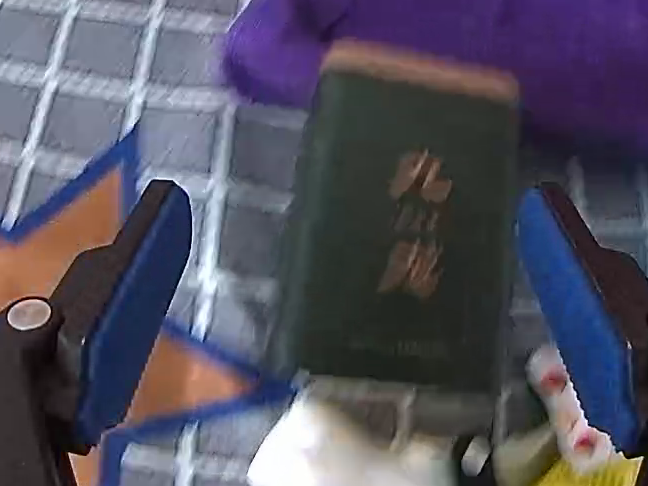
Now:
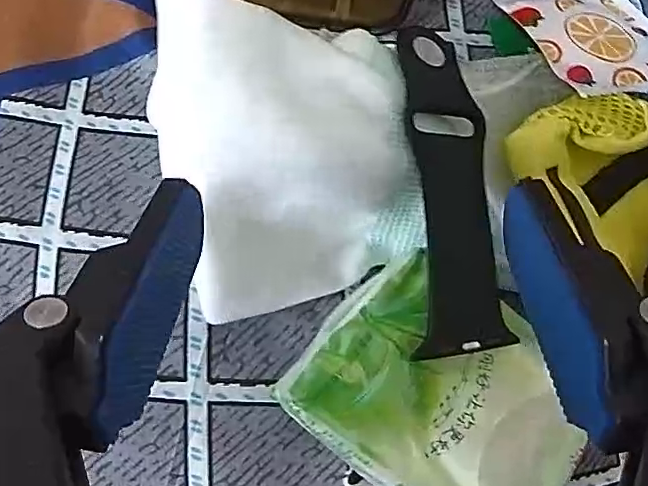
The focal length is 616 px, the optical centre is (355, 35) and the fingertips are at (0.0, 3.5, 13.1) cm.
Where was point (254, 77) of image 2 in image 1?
out of view
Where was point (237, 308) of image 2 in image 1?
out of view
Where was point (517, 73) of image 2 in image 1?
[537, 445]
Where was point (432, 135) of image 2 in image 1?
out of view
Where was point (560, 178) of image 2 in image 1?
out of view
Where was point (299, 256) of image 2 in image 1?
out of view
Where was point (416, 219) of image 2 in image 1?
out of view
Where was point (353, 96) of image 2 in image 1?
out of view
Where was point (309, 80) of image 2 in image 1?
out of view
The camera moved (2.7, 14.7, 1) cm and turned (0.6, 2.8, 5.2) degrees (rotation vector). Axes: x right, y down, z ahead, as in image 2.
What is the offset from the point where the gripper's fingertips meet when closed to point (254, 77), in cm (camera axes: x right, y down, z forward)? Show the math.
In image 1: out of view, so can't triangulate
Depth by eye: about 13.8 cm
Right of the camera = (x - centre x) * depth / focal length = (254 - 355) * 13.8 / 616 = -2.3 cm
Down from the camera = (y - centre y) * depth / focal length = (77 - 35) * 13.8 / 616 = 0.9 cm
Offset = (right, down, depth) - fingertips = (-2.3, 0.9, 13.8) - (0.0, 3.5, 13.1) = (-2.3, -2.6, 0.7) cm
Between the fingers? no
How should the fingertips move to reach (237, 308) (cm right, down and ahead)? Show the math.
In image 1: out of view, so can't triangulate
Depth by eye: about 14.3 cm
Right of the camera: about -3.0 cm
Down from the camera: about 6.9 cm
Offset = (right, down, depth) - fingertips = (-3.0, 6.9, 14.3) - (0.0, 3.5, 13.1) = (-3.0, 3.4, 1.2) cm
Between the fingers? no
